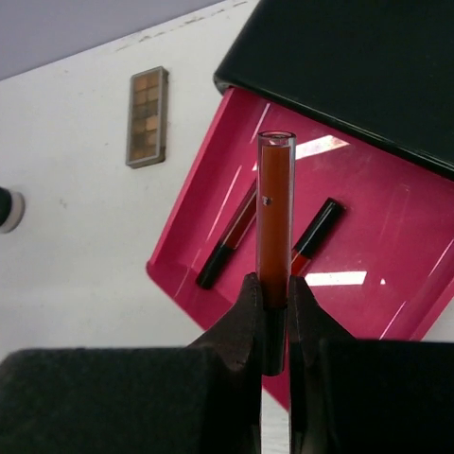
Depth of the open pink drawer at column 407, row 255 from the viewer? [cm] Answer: Roughly 20.8 centimetres.
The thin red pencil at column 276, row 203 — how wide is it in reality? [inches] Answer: Something like 0.5 inches.
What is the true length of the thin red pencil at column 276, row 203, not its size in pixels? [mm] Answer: 84 millimetres.
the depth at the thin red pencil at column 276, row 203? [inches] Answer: Roughly 4.9 inches from the viewpoint.
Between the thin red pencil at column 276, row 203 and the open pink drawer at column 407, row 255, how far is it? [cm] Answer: Around 11.2 centimetres, point to point.
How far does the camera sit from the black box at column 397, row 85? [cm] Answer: Depth: 16.9 centimetres.
